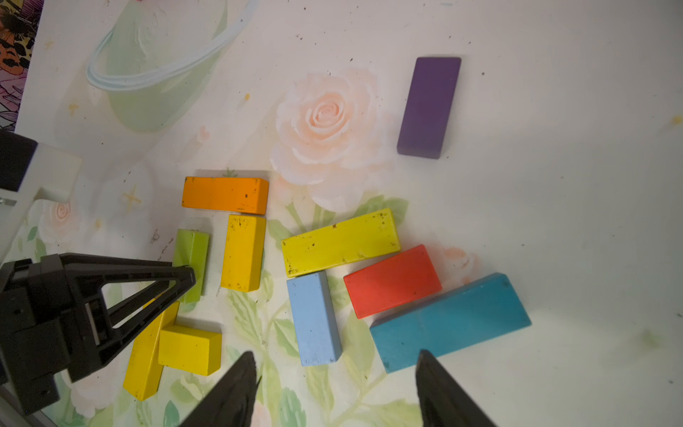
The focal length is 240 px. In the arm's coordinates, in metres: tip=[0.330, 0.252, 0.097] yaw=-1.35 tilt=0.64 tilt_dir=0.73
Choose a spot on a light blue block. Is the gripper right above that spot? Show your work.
Light blue block: pixel (313, 317)
Spot straight below the gripper: (373, 309)
Gap right in the picture: about -0.045 m
Gap up in the picture: about -0.008 m
Picture right, in the arm's axes = (cos(yaw), sin(yaw)) = (cos(-1.35), sin(-1.35)) = (0.219, -0.976)
Picture up, in the arm's axes = (-sin(yaw), cos(yaw)) = (0.976, 0.219)
Move = gap right * picture right + gap up * picture up = -0.045 * (0.219, -0.976) + (-0.008) * (0.976, 0.219) = (-0.018, 0.042) m
New position = tip + move = (0.330, 0.252) + (-0.018, 0.042) = (0.312, 0.294) m
Distance to move = sqrt((-0.018)^2 + 0.042^2) = 0.046 m
Lined up (within 0.02 m)? 0.046 >= 0.02, so no
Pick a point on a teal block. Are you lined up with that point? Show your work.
Teal block: pixel (450, 319)
Spot straight below the gripper: (373, 309)
Gap right in the picture: about 0.048 m
Gap up in the picture: about -0.001 m
Picture right, in the arm's axes = (cos(yaw), sin(yaw)) = (cos(-1.35), sin(-1.35)) = (0.219, -0.976)
Picture up, in the arm's axes = (-sin(yaw), cos(yaw)) = (0.976, 0.219)
Move = gap right * picture right + gap up * picture up = 0.048 * (0.219, -0.976) + (-0.001) * (0.976, 0.219) = (0.010, -0.047) m
New position = tip + move = (0.330, 0.252) + (0.010, -0.047) = (0.340, 0.205) m
Distance to move = sqrt(0.010^2 + (-0.047)^2) = 0.048 m
Lined up (within 0.02 m)? 0.048 >= 0.02, so no
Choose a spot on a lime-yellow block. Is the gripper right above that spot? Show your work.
Lime-yellow block: pixel (340, 241)
Spot straight below the gripper: (373, 309)
Gap right in the picture: about -0.024 m
Gap up in the picture: about 0.043 m
Picture right, in the arm's axes = (cos(yaw), sin(yaw)) = (cos(-1.35), sin(-1.35)) = (0.219, -0.976)
Picture up, in the arm's axes = (-sin(yaw), cos(yaw)) = (0.976, 0.219)
Move = gap right * picture right + gap up * picture up = -0.024 * (0.219, -0.976) + 0.043 * (0.976, 0.219) = (0.037, 0.033) m
New position = tip + move = (0.330, 0.252) + (0.037, 0.033) = (0.367, 0.285) m
Distance to move = sqrt(0.037^2 + 0.033^2) = 0.050 m
Lined up (within 0.02 m)? 0.050 >= 0.02, so no
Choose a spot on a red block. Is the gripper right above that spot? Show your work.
Red block: pixel (391, 281)
Spot straight below the gripper: (373, 309)
Gap right in the picture: about 0.012 m
Gap up in the picture: about 0.019 m
Picture right, in the arm's axes = (cos(yaw), sin(yaw)) = (cos(-1.35), sin(-1.35)) = (0.219, -0.976)
Picture up, in the arm's axes = (-sin(yaw), cos(yaw)) = (0.976, 0.219)
Move = gap right * picture right + gap up * picture up = 0.012 * (0.219, -0.976) + 0.019 * (0.976, 0.219) = (0.021, -0.008) m
New position = tip + move = (0.330, 0.252) + (0.021, -0.008) = (0.351, 0.244) m
Distance to move = sqrt(0.021^2 + (-0.008)^2) = 0.022 m
Lined up (within 0.02 m)? 0.022 >= 0.02, so no
